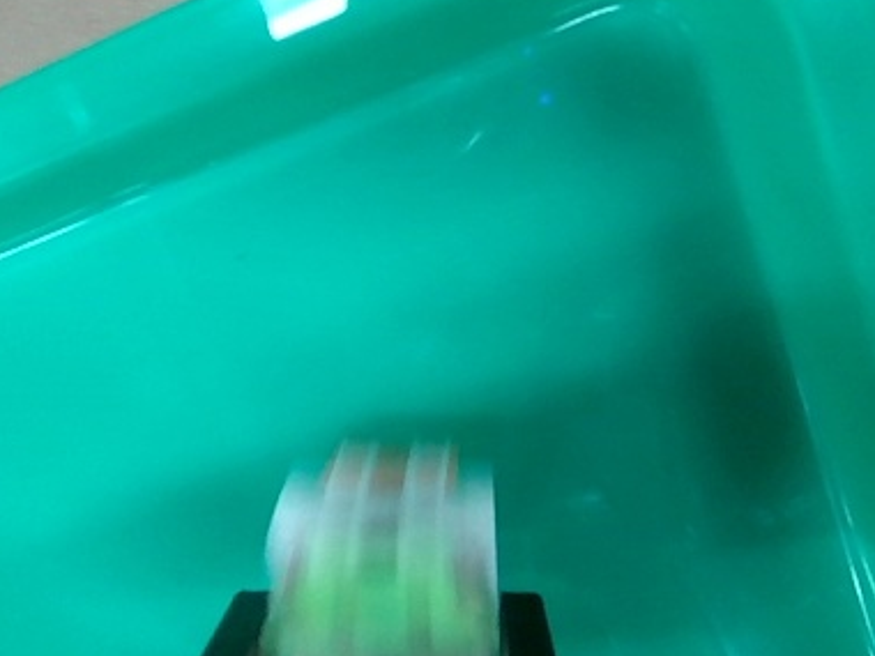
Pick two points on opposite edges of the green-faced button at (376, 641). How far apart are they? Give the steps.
Real size ≈ 3.7 cm
Edges: (265, 645), (498, 638)
Size in the image = √((498 - 265)² + (645 - 638)²) = 233 px
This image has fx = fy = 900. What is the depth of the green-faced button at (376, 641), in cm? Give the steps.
Distance = focal length × real size / size in the image = 900 × 3.7 / 233 = 14.3 cm
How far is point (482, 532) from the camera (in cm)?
15.1
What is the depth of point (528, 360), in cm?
17.6
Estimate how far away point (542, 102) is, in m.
0.159
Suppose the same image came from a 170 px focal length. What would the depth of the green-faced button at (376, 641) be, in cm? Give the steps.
Distance = focal length × real size / size in the image = 170 × 3.7 / 233 = 2.7 cm
